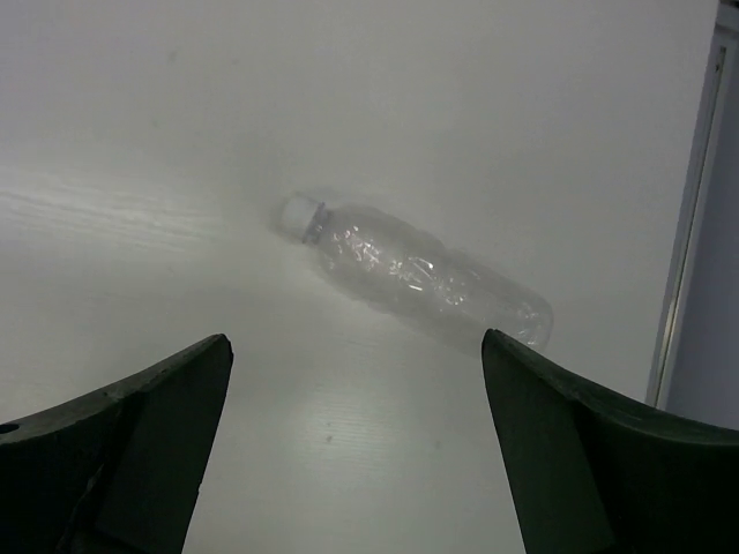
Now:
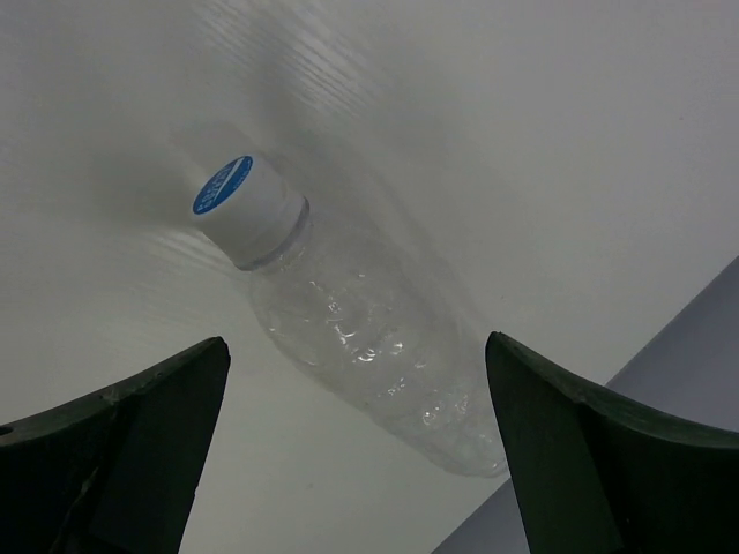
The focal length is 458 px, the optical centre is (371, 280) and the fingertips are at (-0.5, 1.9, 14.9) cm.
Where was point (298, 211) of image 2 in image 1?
[314, 213]
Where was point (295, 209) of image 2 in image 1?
[311, 214]
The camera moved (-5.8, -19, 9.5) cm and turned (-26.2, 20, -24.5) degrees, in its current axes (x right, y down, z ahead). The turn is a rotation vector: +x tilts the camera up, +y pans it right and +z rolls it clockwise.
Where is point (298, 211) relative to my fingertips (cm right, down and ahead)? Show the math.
Match in image 1: (314, 213)
Lens distortion: small
Corrected for the turn = (314, 213) rotated by (26.2, -20, 24.5) degrees = (207, -122)
Shift in y = -122 - 211 = -333 px
Pixels from centre = -122 - 280 = -402 px
Depth = (focal length · move down - pixels from centre · move ahead) / shift = (458 · (-19) - (-402) · 9.5) / (-333) = (-8702 - (-3819)) / (-333) = -4883 / (-333) = 14.7 cm
Right of the camera = (x - centre x) · depth / focal length = (298 - 371) · 14.7 / 458 = -2.3 cm
Down from the camera = (y - centre y) · depth / focal length = (211 - 280) · 14.7 / 458 = -2.2 cm
Offset = (right, down, depth) - fingertips = (-2.3, -2.2, 14.7) - (-0.5, 1.9, 14.9) = (-1.8, -4.1, -0.2) cm
If I closed now, would that point be between the fingertips? no
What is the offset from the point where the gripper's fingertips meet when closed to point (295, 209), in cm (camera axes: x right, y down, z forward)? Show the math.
Match in image 1: (311, 214)
Lens distortion: small
Corrected for the turn = (311, 214) rotated by (26.2, -20, 24.5) degrees = (203, -123)
Shift in y = -123 - 209 = -332 px
Pixels from centre = -123 - 280 = -403 px
Depth = (focal length · move down - pixels from centre · move ahead) / shift = (458 · (-19) - (-403) · 9.5) / (-332) = (-8702 - (-3828.5)) / (-332) = -4873.5 / (-332) = 14.7 cm
Right of the camera = (x - centre x) · depth / focal length = (295 - 371) · 14.7 / 458 = -2.4 cm
Down from the camera = (y - centre y) · depth / focal length = (209 - 280) · 14.7 / 458 = -2.3 cm
Offset = (right, down, depth) - fingertips = (-2.4, -2.3, 14.7) - (-0.5, 1.9, 14.9) = (-1.9, -4.2, -0.2) cm
If I closed now, would that point be between the fingertips? no
